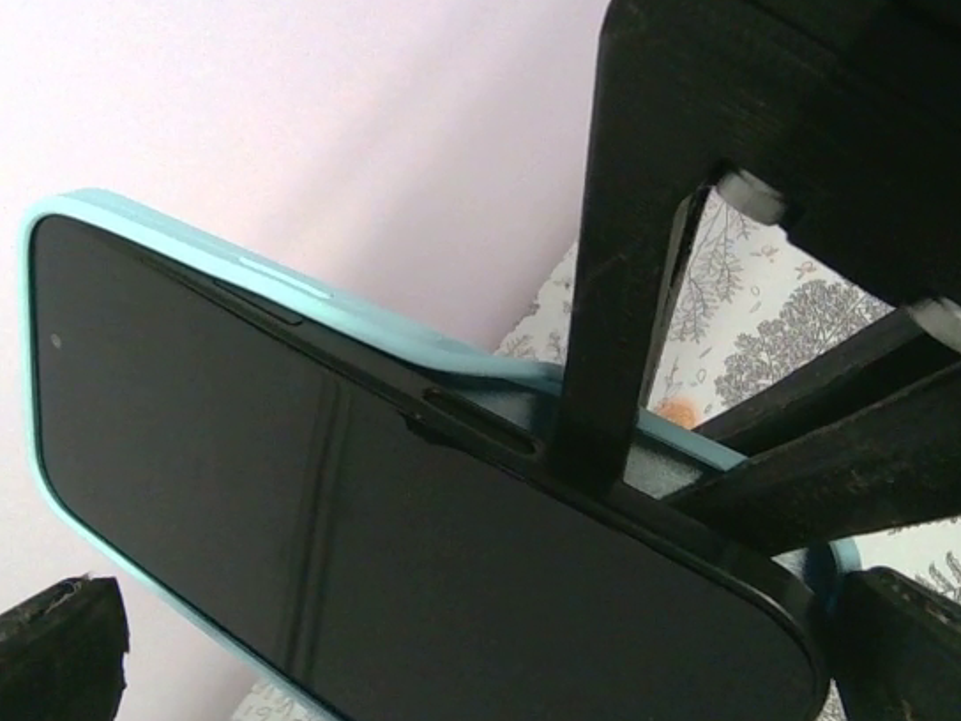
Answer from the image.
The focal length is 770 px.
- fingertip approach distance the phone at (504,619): 1.3 centimetres
